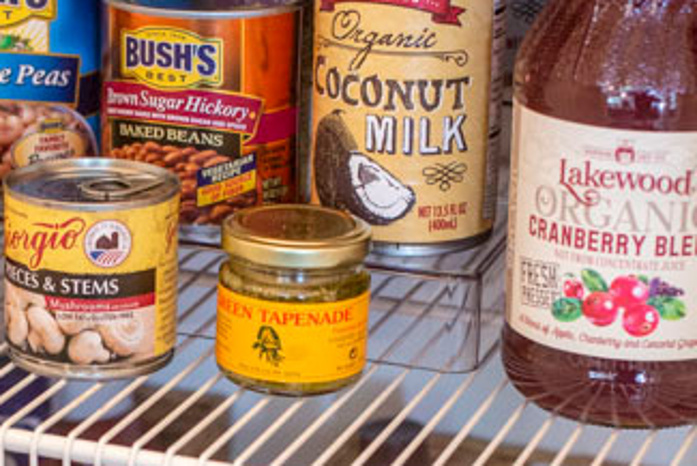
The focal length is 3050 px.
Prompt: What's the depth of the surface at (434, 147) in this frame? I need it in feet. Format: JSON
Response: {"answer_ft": 3.9}

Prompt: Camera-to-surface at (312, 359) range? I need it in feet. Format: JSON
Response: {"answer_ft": 3.8}

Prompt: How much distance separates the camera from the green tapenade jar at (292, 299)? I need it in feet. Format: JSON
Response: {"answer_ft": 3.8}

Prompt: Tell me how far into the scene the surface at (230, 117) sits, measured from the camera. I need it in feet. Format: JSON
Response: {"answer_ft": 4.0}

